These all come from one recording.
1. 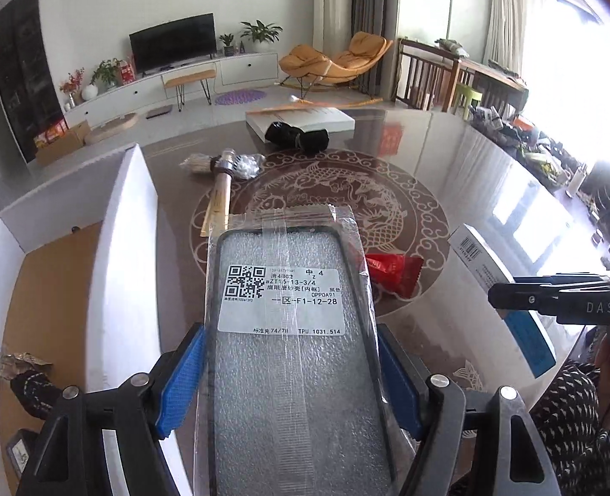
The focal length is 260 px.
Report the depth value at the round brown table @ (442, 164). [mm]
467

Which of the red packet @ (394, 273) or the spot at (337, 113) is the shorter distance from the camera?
red packet @ (394, 273)

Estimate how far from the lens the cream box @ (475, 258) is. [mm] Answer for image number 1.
181

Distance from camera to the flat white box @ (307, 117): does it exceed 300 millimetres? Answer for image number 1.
yep

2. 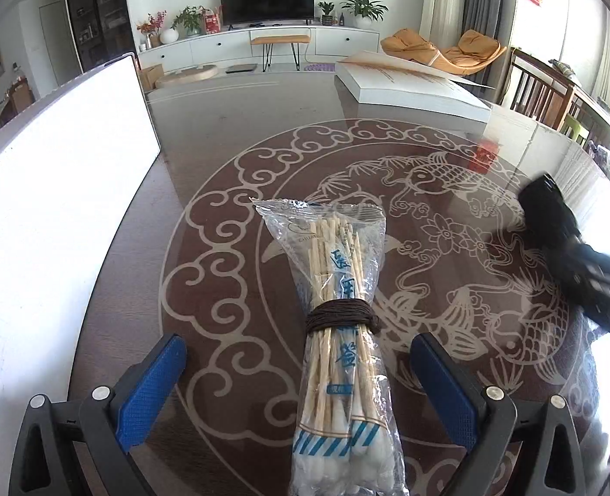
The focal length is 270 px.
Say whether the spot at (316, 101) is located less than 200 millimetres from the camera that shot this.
nope

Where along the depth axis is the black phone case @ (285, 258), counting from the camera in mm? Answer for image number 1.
123

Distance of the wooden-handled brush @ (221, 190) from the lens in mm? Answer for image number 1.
332

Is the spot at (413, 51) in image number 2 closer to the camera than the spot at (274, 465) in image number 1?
nope

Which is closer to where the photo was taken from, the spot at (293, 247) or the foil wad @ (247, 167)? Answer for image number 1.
spot at (293, 247)

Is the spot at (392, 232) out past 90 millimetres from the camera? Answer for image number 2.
yep

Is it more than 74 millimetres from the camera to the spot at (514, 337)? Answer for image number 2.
yep

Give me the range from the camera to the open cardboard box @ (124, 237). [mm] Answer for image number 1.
200

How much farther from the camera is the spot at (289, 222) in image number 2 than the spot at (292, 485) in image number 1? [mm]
64

